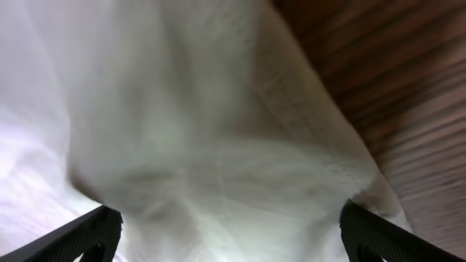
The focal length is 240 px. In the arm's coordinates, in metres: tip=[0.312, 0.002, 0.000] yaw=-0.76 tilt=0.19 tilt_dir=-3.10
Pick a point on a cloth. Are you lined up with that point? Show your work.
Cloth: pixel (218, 167)
Going straight down, the gripper lands at: (233, 200)
Error right in the image ≈ -0.006 m
Error up in the image ≈ 0.018 m
Image right, in the arm's axes = (cos(yaw), sin(yaw)) = (cos(-0.76), sin(-0.76)) = (0.725, -0.689)
Image up, in the arm's axes = (-sin(yaw), cos(yaw)) = (0.689, 0.725)
Move = error right × image right + error up × image up = -0.006 × (0.725, -0.689) + 0.018 × (0.689, 0.725) = (0.008, 0.017) m
New position = tip + move = (0.312, 0.002) + (0.008, 0.017) = (0.320, 0.019) m
Length of the move = √(0.008² + 0.017²) = 0.019 m
Lined up (within 0.02 m)? 0.019 < 0.02, so yes
